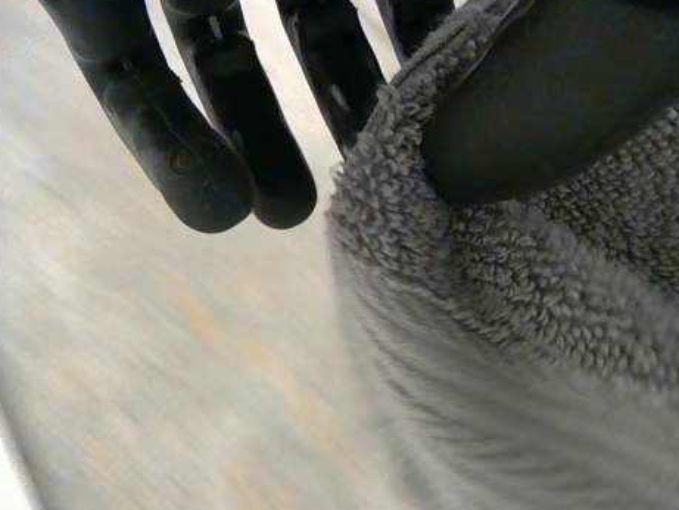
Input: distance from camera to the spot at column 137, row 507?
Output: roughly 53.8 centimetres
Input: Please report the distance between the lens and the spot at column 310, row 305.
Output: roughly 57.3 centimetres
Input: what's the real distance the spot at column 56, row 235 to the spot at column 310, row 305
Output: roughly 27.4 centimetres
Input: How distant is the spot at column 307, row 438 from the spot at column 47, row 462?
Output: roughly 23.7 centimetres
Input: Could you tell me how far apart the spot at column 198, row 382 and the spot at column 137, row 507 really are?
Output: roughly 11.8 centimetres
